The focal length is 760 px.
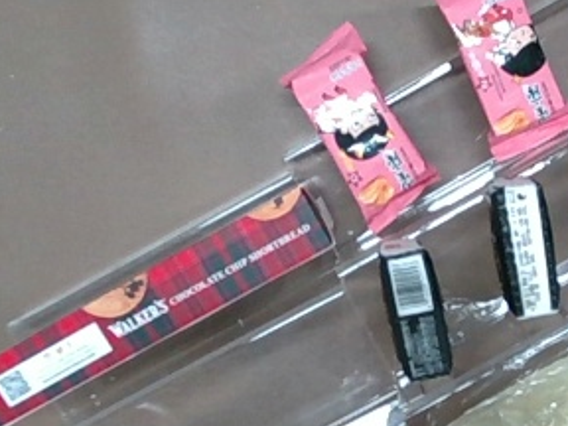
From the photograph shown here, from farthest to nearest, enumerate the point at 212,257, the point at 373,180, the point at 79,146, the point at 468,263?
1. the point at 79,146
2. the point at 468,263
3. the point at 373,180
4. the point at 212,257

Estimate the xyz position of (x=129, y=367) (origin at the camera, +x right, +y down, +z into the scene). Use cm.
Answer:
(-11.1, 11.3, 56.4)

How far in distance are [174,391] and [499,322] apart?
0.244 meters

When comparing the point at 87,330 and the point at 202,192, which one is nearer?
the point at 87,330

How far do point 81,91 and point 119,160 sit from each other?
0.179 ft

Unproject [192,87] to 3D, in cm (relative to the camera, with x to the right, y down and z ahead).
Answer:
(-6.3, -8.8, 56.1)

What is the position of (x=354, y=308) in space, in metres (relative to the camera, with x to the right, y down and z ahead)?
(0.051, 0.069, 0.545)

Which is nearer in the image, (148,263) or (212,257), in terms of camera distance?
(212,257)

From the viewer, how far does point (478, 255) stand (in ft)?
1.758

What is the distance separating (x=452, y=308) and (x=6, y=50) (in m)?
0.366

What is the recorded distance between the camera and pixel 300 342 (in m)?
0.553

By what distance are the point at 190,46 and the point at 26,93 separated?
122 mm

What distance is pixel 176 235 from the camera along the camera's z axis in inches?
22.28

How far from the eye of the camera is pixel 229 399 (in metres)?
0.562

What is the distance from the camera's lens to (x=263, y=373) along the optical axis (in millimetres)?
558

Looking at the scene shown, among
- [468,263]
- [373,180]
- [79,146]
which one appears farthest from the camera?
[79,146]

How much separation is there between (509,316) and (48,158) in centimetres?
35.1

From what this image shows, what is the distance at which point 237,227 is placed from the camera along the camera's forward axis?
45.0 cm

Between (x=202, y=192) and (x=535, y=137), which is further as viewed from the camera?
(x=202, y=192)

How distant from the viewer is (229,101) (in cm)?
55.7

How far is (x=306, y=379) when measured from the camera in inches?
21.82

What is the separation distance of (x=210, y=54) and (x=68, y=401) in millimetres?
274

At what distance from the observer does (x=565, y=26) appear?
0.527 m
